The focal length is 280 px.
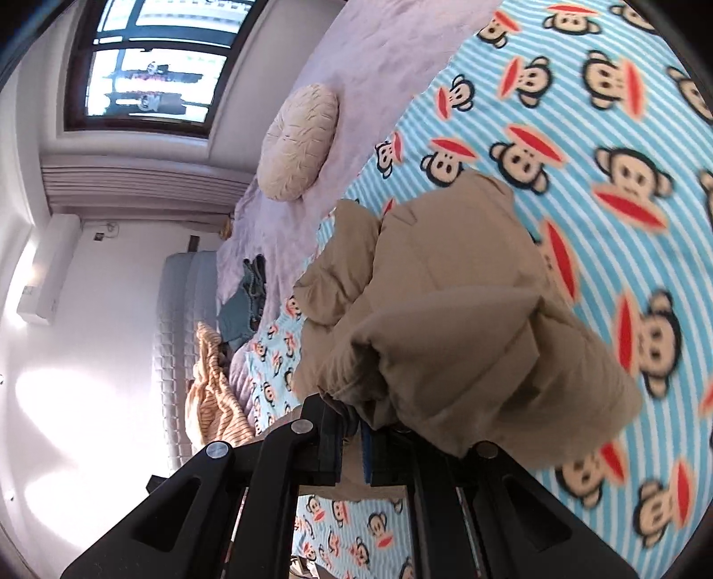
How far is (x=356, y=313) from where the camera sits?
372mm

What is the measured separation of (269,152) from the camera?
26.52 inches

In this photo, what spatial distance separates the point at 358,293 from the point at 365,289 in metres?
0.04

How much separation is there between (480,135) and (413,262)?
17.8 cm

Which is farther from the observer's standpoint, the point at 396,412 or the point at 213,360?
the point at 213,360

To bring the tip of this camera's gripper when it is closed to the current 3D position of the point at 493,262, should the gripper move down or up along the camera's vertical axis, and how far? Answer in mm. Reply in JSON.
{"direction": "up", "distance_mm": 70}

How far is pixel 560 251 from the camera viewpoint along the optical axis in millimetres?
187

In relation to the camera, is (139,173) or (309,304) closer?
(309,304)

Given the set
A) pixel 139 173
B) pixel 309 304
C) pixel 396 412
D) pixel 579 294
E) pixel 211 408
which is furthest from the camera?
pixel 139 173

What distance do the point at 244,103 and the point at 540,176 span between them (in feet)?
6.01

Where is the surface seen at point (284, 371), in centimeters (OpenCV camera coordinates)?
(-17.7, 18.6, 72.5)

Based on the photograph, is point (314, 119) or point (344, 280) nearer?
point (344, 280)

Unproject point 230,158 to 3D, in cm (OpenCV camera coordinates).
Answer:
(-86.7, -105.8, 165.4)

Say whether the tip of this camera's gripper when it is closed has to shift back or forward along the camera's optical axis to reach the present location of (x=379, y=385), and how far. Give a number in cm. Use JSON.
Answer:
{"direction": "back", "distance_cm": 5.1}

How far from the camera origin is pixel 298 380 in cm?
55.2

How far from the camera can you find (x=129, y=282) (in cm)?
156.5

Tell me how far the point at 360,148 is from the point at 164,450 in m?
1.58

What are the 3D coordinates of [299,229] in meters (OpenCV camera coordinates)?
(-0.135, -0.200, 0.711)

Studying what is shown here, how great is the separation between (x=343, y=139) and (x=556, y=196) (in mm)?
476

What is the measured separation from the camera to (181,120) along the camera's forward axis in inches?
54.34

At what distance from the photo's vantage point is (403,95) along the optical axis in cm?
36.0

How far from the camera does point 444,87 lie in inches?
11.25

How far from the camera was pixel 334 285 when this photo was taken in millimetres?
418

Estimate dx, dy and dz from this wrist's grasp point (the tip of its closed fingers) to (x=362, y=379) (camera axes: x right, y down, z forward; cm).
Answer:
(0.3, -1.4, -5.1)

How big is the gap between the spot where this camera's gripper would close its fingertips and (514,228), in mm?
179

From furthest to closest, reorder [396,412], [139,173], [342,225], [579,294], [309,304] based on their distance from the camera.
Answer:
[139,173] → [309,304] → [342,225] → [579,294] → [396,412]

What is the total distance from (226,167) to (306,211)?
1528 millimetres
